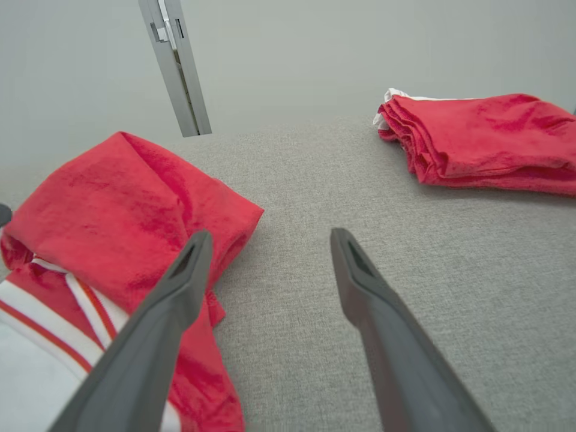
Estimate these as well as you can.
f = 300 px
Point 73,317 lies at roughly 14.5cm from the camera.
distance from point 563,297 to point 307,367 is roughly 16.1cm
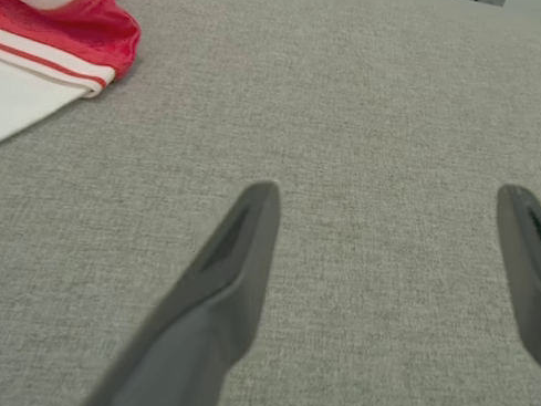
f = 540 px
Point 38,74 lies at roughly 25.2cm from the camera.
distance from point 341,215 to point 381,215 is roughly 1.7cm
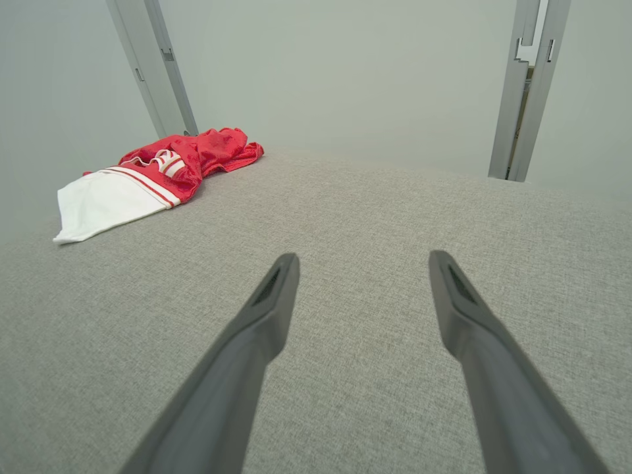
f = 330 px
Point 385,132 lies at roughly 76.9cm from the camera.
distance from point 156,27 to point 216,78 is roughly 25.3cm
